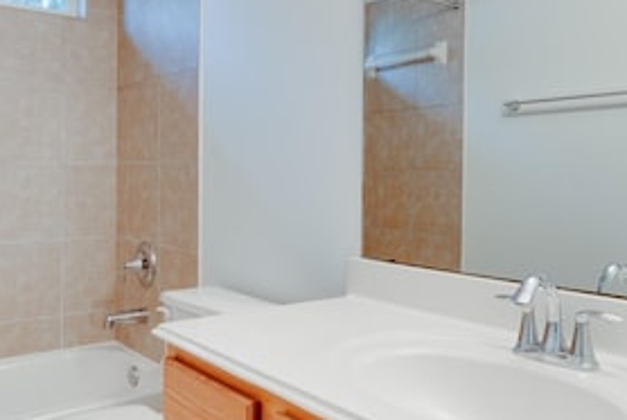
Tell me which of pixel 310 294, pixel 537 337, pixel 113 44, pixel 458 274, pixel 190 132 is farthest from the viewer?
pixel 113 44

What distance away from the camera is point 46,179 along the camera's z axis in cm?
275

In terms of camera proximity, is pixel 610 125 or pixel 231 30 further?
pixel 231 30

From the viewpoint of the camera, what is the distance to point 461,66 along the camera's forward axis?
1412 millimetres

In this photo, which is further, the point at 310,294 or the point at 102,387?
the point at 102,387

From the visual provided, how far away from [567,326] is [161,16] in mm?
2051

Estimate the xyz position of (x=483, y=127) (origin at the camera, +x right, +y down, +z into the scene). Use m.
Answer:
(0.38, -0.19, 1.37)

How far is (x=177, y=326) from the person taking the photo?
127 cm

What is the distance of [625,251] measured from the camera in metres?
1.10

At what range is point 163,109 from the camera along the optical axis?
2.52 metres

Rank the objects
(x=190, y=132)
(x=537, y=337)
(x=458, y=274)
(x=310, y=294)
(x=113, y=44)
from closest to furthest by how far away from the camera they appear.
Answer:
(x=537, y=337)
(x=458, y=274)
(x=310, y=294)
(x=190, y=132)
(x=113, y=44)

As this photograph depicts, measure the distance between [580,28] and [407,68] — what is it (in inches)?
17.4

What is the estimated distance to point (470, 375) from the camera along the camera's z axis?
3.65 ft

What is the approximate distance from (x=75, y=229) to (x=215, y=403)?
6.42ft

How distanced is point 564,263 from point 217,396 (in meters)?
0.70

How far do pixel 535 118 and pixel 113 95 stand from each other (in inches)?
86.3

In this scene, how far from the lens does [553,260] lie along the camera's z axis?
1.21m

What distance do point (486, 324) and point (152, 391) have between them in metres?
1.51

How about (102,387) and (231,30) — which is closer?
(231,30)

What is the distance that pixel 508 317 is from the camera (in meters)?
1.24

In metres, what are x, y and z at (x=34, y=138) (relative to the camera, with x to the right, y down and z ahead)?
(-1.22, -0.32, 2.71)

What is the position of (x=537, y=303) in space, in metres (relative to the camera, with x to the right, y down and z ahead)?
(0.41, 0.17, 1.13)

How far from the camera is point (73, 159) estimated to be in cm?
282
